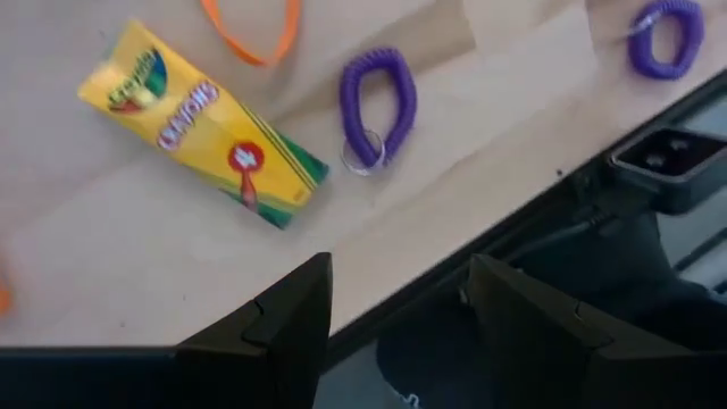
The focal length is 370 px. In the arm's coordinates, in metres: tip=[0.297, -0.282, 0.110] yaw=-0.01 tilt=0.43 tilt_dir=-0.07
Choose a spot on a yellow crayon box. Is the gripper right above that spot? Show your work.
Yellow crayon box: pixel (144, 86)
Going straight down, the gripper lands at: (312, 186)
Error right in the picture ≈ -0.065 m
Error up in the picture ≈ 0.050 m
Picture right, in the arm's axes = (cos(yaw), sin(yaw)) = (cos(-0.01), sin(-0.01)) = (1.000, -0.010)
Picture up, in the arm's axes = (-sin(yaw), cos(yaw)) = (0.010, 1.000)
Move = error right × picture right + error up × picture up = -0.065 × (1.000, -0.010) + 0.050 × (0.010, 1.000) = (-0.065, 0.051) m
Target = tip + move = (0.297, -0.282) + (-0.065, 0.051) = (0.232, -0.231) m
Length of the move = √((-0.065)² + 0.051²) = 0.083 m
Lined up (within 0.02 m)? 0.083 ≥ 0.02, so no
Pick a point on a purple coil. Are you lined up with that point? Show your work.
Purple coil: pixel (382, 58)
Going straight down, the gripper lands at: (312, 186)
Error right in the picture ≈ 0.035 m
Error up in the picture ≈ 0.059 m
Picture right, in the arm's axes = (cos(yaw), sin(yaw)) = (cos(-0.01), sin(-0.01)) = (1.000, -0.010)
Picture up, in the arm's axes = (-sin(yaw), cos(yaw)) = (0.010, 1.000)
Move = error right × picture right + error up × picture up = 0.035 × (1.000, -0.010) + 0.059 × (0.010, 1.000) = (0.036, 0.059) m
Target = tip + move = (0.297, -0.282) + (0.036, 0.059) = (0.333, -0.223) m
Length of the move = √(0.036² + 0.059²) = 0.069 m
Lined up (within 0.02 m)? 0.069 ≥ 0.02, so no
